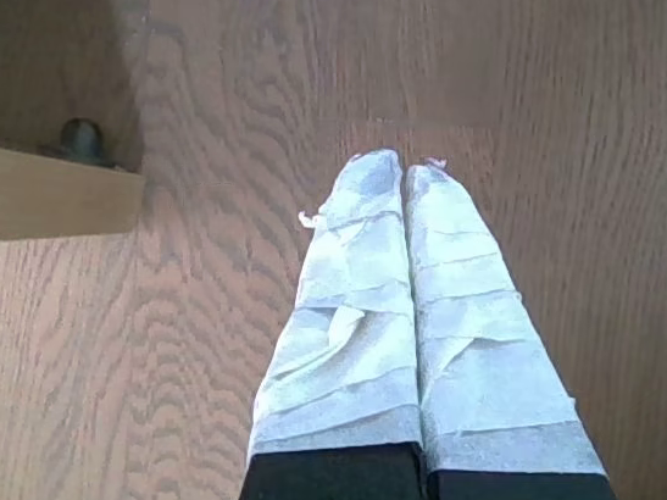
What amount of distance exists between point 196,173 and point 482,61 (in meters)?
0.231

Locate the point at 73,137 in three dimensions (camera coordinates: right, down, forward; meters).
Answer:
(-0.187, -0.081, 0.565)

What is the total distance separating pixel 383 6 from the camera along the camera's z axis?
59.2 centimetres

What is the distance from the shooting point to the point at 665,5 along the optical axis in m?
0.589

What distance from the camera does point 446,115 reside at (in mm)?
594

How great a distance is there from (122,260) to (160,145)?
3.58 inches

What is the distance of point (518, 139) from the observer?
0.594 m

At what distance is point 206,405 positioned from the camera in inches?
23.62

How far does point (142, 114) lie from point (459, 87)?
0.240m

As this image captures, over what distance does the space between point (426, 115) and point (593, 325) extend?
20.0cm

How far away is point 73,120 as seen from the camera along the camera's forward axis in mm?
567

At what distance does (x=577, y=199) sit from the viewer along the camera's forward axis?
595mm

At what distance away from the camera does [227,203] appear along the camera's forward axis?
1.957ft

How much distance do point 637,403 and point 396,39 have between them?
0.326 m

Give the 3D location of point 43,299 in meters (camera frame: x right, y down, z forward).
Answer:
(-0.219, 0.037, 0.596)

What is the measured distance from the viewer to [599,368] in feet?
1.967

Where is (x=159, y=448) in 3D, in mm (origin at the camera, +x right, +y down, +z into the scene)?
(-131, 149, 601)

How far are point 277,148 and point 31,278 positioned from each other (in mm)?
210
